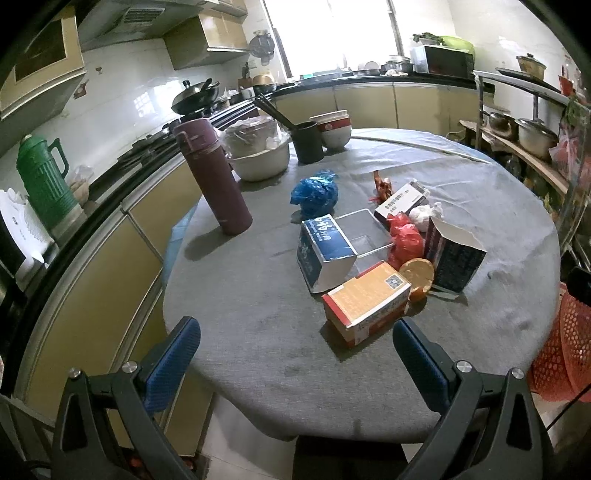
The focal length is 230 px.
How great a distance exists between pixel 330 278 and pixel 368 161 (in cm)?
38.2

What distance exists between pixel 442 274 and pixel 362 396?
0.16 metres

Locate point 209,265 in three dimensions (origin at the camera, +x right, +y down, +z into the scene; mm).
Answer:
(-146, 21, 372)

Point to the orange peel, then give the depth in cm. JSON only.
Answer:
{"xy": [417, 275], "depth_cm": 22.6}

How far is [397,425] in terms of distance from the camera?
5.87 inches

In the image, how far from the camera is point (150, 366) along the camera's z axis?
0.216ft

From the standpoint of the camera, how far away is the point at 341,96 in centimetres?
127.2

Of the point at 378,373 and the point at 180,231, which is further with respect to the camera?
the point at 180,231

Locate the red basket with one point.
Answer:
[565, 355]

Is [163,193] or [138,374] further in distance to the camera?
[163,193]

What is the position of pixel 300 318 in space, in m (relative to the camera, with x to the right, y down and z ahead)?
(0.006, 0.077, 0.263)

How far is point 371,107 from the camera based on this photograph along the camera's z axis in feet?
4.18

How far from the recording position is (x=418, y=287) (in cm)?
21.4

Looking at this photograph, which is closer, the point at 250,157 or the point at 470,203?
the point at 470,203

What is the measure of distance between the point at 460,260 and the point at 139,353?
2.238 ft

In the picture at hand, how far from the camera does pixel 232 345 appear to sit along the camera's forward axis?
10.00 inches

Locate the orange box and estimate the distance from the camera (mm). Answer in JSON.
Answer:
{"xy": [366, 305], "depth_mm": 203}

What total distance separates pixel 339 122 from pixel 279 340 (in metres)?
0.55

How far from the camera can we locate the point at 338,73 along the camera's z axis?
4.273 ft

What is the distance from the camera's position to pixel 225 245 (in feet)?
1.32
